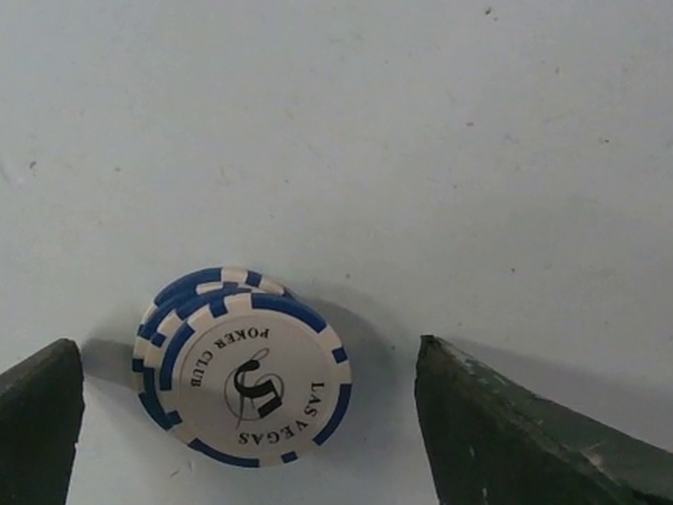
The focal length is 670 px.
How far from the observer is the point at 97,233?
13.8 cm

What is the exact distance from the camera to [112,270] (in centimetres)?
14.1

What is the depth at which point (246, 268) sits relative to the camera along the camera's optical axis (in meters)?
0.144

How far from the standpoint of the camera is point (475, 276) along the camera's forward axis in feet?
0.492

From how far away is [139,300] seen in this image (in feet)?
0.470

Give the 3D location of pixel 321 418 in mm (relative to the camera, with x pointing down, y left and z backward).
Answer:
(35, 4, -142)

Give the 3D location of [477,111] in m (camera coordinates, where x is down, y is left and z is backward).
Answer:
(-0.028, -0.028, -0.140)

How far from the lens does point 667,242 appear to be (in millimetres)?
153

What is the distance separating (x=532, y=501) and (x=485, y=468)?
17 mm

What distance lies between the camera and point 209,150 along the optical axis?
0.136 m

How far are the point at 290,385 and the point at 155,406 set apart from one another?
0.099 ft

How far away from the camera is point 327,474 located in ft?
0.529

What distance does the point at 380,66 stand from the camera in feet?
0.443

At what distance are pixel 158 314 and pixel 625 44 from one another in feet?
0.353

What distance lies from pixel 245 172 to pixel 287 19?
3.1 cm

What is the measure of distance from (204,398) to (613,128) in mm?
100

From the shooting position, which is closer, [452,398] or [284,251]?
[452,398]

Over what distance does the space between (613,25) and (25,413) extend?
0.424ft

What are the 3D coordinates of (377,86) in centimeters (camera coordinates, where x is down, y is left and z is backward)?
(-3.3, -0.8, -13.6)

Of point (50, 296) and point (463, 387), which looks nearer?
point (463, 387)
